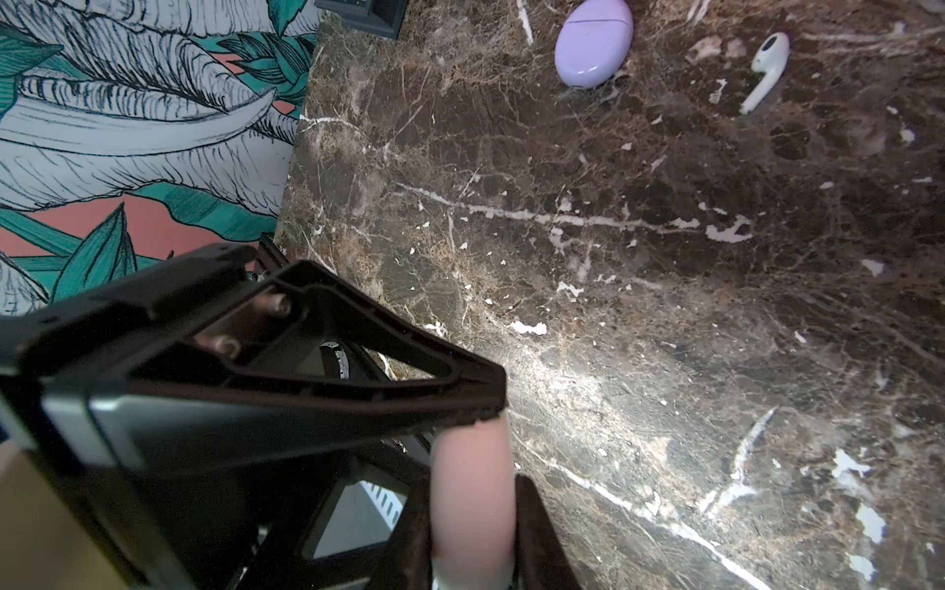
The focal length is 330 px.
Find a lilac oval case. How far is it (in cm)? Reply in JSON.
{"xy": [595, 35], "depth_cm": 21.1}
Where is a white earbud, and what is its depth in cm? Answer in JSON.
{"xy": [769, 62], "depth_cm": 16.9}
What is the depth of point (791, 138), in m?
0.170
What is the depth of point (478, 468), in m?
0.076
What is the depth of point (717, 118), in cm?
18.9
